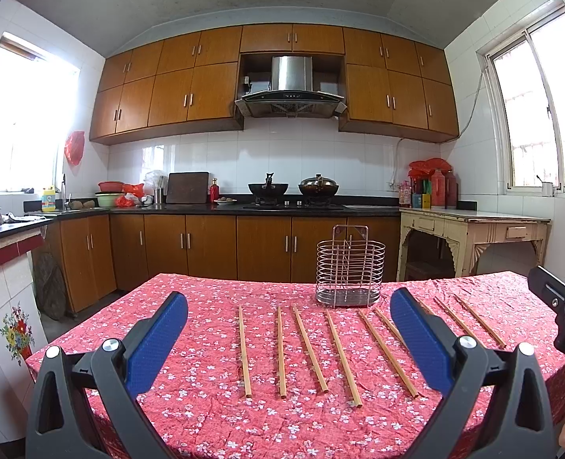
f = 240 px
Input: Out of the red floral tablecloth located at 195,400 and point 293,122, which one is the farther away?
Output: Point 293,122.
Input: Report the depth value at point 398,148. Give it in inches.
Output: Around 81.7 in.
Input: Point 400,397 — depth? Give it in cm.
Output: Around 21.7 cm.
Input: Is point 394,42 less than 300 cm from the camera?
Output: Yes.
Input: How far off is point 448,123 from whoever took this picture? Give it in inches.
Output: Around 65.9 in.
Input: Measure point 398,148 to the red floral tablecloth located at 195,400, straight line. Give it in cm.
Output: Around 242.6 cm.
